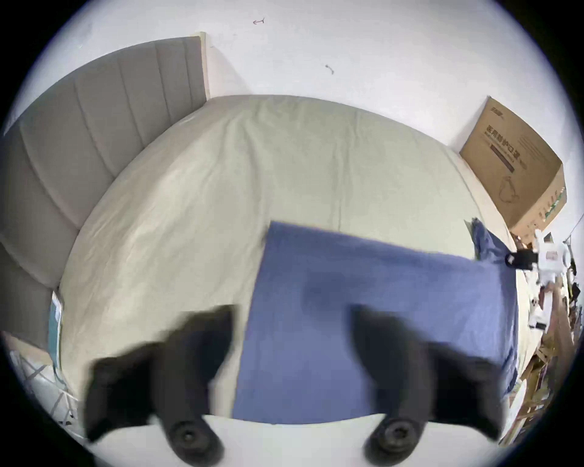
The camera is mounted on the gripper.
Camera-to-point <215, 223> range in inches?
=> 9.0
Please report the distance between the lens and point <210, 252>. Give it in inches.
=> 8.1
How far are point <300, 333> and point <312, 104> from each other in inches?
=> 29.7
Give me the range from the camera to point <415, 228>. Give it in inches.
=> 10.2
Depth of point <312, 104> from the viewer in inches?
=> 22.4
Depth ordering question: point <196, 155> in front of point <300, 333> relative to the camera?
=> No.
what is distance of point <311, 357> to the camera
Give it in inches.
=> 5.9
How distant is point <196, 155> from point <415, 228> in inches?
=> 18.3
